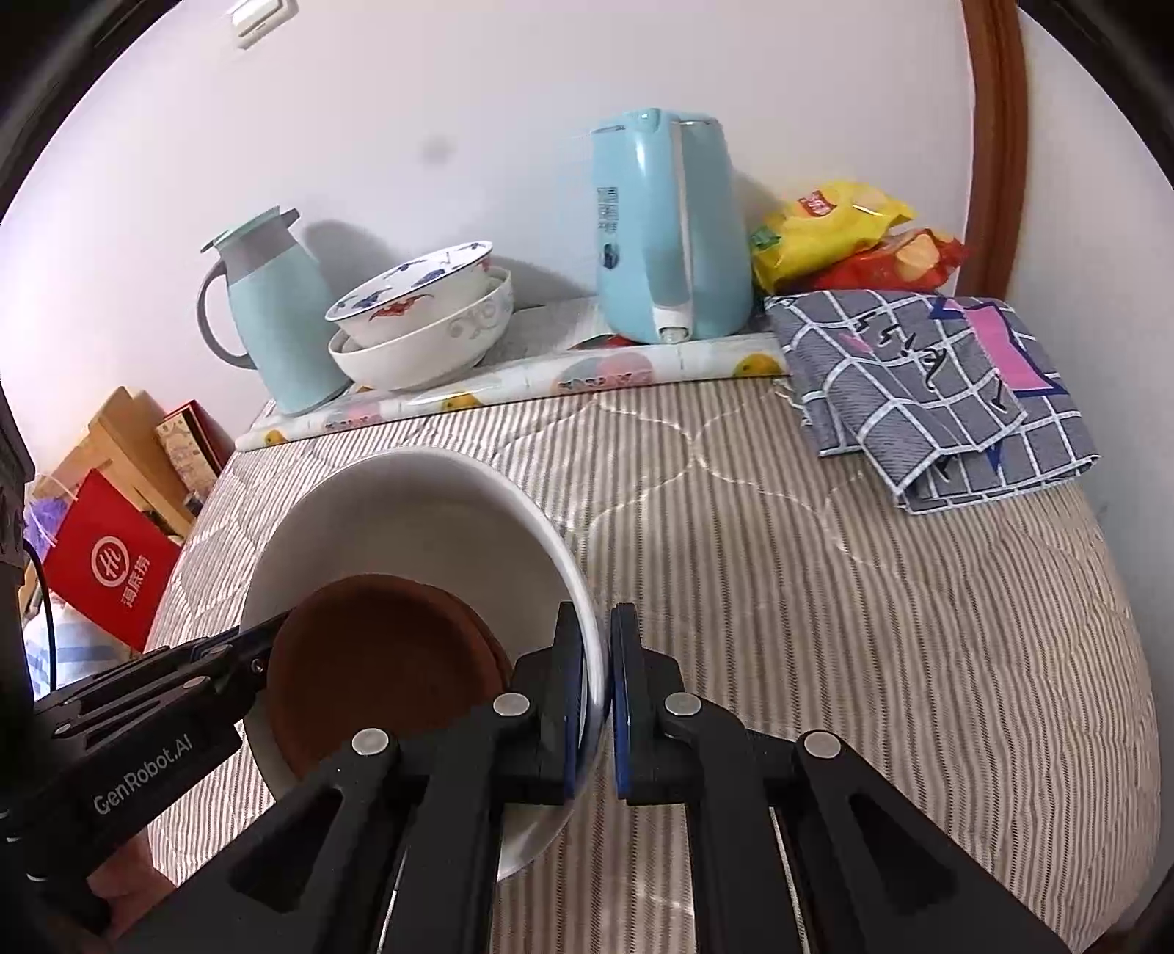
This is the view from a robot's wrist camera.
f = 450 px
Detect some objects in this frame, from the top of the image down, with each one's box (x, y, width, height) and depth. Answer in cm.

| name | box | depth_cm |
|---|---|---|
| light blue electric kettle | [592, 109, 160, 234] | 27.5 |
| yellow snack bag | [751, 181, 165, 112] | 31.6 |
| light blue thermos jug | [197, 207, 153, 208] | 35.7 |
| red snack bag | [808, 229, 160, 65] | 26.2 |
| gray plaid cloth | [766, 291, 332, 222] | 25.0 |
| brown bowl | [266, 574, 243, 205] | 11.3 |

